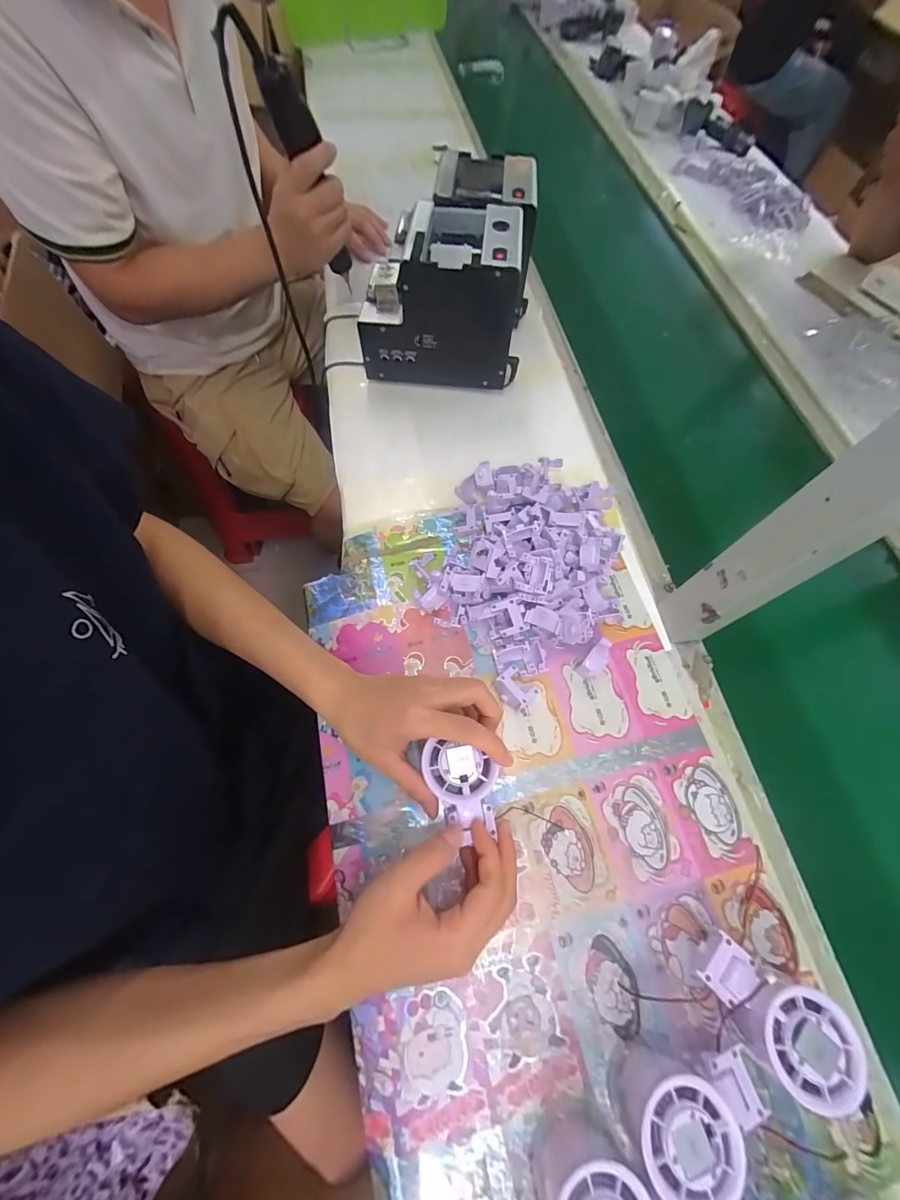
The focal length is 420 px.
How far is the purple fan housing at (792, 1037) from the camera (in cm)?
28.5
